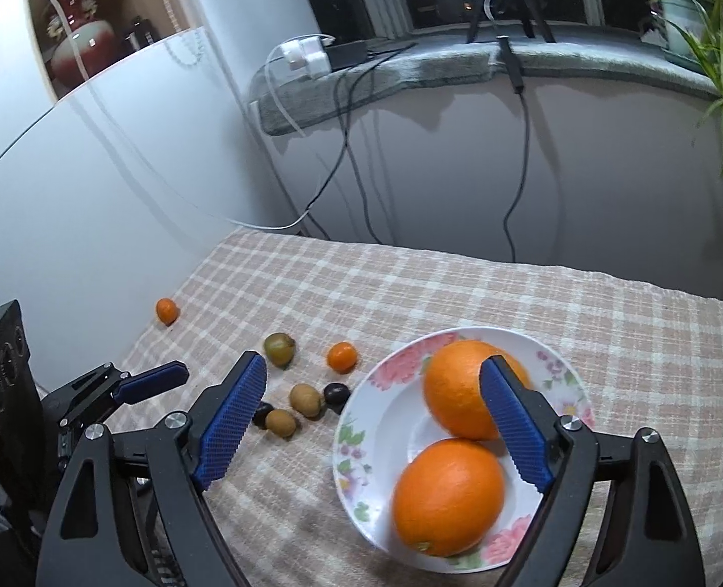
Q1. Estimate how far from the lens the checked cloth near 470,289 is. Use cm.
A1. 29.5 cm

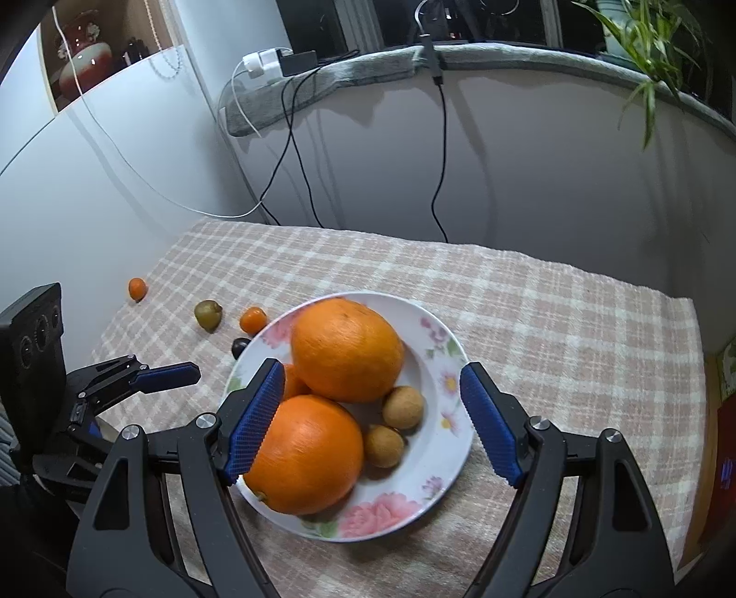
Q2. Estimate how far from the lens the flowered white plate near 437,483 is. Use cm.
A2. 12.1 cm

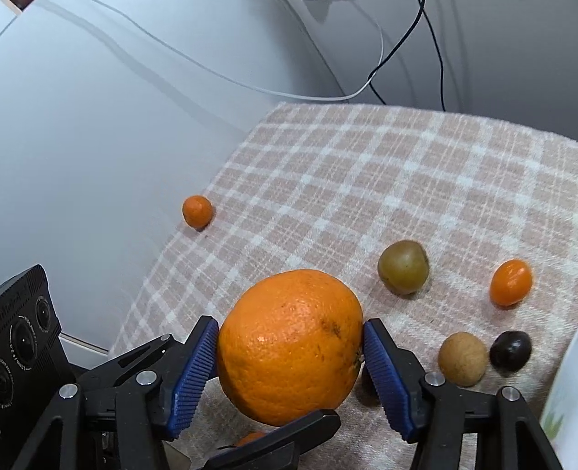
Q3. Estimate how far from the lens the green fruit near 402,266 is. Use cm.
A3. 15.1 cm

